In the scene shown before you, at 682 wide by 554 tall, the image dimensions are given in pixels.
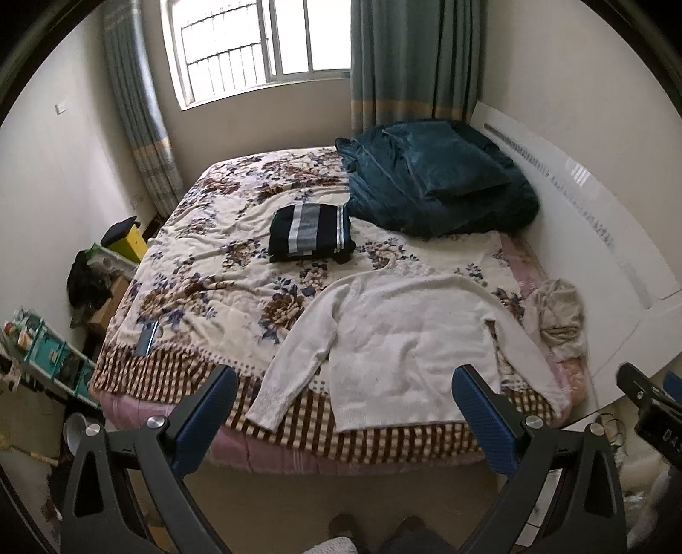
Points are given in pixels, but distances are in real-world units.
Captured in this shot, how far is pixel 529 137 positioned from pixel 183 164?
8.619 ft

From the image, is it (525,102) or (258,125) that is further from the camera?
(258,125)

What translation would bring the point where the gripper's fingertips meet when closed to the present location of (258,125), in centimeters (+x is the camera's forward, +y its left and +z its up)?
(154.8, 67.1, 132.4)

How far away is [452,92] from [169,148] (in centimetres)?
232.1

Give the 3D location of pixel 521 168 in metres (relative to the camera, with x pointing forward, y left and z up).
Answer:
(1.057, -0.955, 0.656)

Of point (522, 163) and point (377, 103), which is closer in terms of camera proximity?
point (522, 163)

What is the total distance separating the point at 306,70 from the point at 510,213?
169.8cm

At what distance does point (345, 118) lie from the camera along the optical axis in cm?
163.4

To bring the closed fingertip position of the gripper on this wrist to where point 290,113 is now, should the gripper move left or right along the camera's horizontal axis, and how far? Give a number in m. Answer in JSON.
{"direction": "left", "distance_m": 0.406}

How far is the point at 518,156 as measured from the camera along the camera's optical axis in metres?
1.06

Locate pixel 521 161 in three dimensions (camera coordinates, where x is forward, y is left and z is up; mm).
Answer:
(1041, -958, 695)

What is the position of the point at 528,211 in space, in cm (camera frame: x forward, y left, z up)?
(95.0, -85.7, 36.4)

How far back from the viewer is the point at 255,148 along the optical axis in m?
1.79

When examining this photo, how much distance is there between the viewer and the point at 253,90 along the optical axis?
1469mm

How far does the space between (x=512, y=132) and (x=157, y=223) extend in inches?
121.62

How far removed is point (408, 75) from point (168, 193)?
221.6 centimetres

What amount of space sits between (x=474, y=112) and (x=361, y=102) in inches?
33.39

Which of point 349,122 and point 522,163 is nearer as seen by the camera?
point 522,163

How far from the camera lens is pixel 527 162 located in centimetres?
100.2

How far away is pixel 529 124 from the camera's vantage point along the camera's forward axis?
91.8 centimetres

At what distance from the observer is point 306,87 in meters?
1.49

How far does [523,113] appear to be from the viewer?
93.2 cm

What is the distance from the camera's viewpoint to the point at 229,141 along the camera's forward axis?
174.7 cm

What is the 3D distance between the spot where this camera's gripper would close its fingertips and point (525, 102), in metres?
1.61
